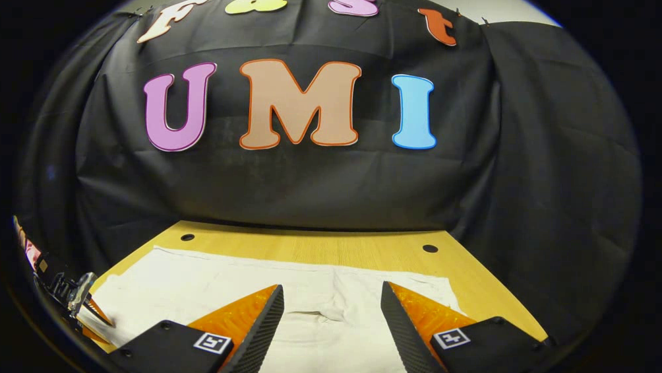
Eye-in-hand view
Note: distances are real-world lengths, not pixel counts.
A straight line from point (186, 230) to point (258, 195) would be 34.3 centimeters long.
The z-distance from the camera to point (382, 47) is 58.0 centimeters.
Point (377, 251) and point (261, 162) are 48.0 centimeters apart.
Between point (343, 358) and point (186, 230), the one more in the foreground is point (343, 358).
The range from the camera to point (377, 251) is 62.1 centimeters.
